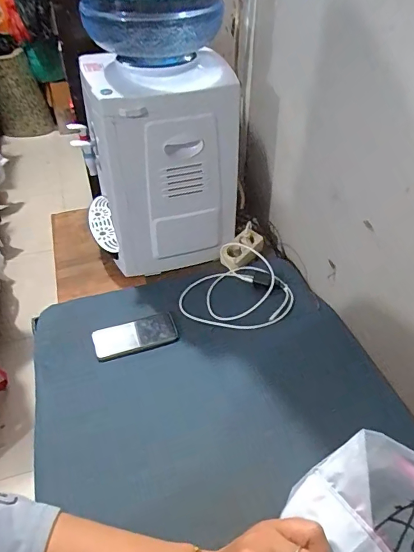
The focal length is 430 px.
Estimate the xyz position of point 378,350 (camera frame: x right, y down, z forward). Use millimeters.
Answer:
(303, 131, 749)

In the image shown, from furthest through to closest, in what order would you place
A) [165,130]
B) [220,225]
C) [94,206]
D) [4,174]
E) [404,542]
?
[4,174]
[94,206]
[220,225]
[165,130]
[404,542]

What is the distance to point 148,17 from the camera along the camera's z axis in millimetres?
679

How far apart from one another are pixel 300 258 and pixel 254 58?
19.76 inches

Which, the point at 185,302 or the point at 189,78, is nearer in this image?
the point at 189,78

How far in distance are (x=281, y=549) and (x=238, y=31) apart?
45.17 inches

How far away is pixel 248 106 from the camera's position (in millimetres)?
1164

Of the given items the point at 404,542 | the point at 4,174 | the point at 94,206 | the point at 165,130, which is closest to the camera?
the point at 404,542

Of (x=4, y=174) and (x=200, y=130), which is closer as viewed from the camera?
(x=200, y=130)

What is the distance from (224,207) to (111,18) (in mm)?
427

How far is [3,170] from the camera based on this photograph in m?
2.436

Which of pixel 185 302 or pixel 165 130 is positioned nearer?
pixel 165 130

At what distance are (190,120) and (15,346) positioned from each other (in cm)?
135.8

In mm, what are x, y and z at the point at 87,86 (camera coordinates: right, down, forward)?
(-216, -341, 768)

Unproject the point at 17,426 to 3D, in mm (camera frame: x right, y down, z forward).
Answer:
(-723, 573, 1626)

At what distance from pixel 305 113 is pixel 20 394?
1488 millimetres

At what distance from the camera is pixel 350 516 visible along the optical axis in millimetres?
263

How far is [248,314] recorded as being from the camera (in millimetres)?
887

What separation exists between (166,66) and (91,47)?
18.3 cm

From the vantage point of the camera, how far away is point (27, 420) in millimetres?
1643

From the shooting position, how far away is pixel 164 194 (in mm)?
916

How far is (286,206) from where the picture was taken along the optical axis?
107.4cm

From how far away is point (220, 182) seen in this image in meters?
0.930
